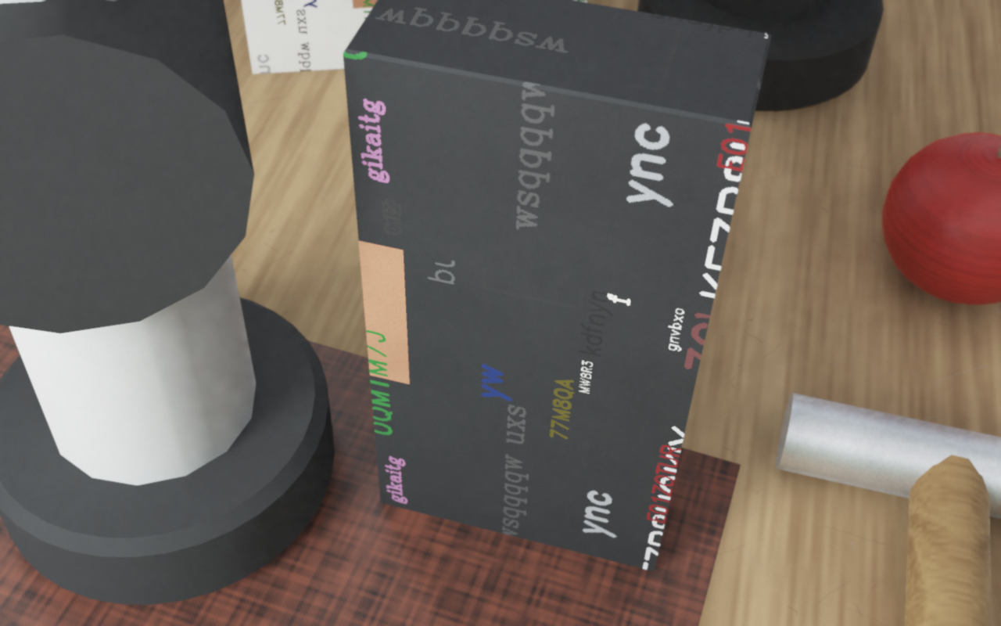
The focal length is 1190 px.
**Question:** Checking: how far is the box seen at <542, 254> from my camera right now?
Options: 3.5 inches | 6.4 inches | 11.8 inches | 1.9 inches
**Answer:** 11.8 inches

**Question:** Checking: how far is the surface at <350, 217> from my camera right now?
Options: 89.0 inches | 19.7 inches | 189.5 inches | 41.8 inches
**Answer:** 19.7 inches

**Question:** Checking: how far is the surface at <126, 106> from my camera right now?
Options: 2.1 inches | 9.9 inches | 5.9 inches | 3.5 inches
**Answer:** 9.9 inches

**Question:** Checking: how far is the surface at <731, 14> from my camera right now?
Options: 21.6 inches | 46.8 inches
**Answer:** 21.6 inches

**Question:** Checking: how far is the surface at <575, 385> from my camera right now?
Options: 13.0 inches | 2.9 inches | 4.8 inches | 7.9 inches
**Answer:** 13.0 inches

